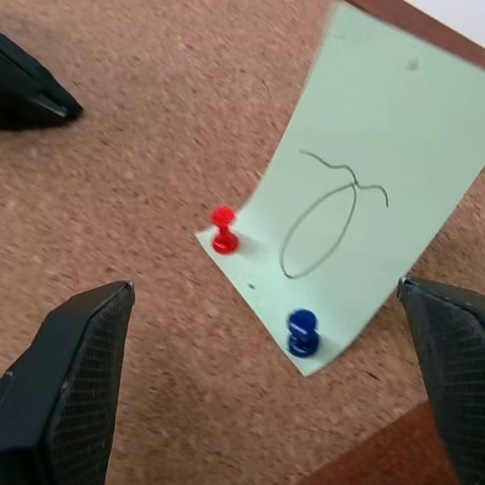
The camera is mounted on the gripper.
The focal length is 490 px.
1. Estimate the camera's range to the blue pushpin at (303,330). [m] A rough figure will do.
Roughly 0.11 m from the viewpoint.
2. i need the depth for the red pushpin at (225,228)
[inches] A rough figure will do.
I'd estimate 5 in.
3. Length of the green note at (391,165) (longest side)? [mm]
74 mm.
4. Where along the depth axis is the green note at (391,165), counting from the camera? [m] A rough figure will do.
0.12 m.
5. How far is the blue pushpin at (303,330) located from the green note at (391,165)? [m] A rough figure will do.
About 0.05 m, straight-line.
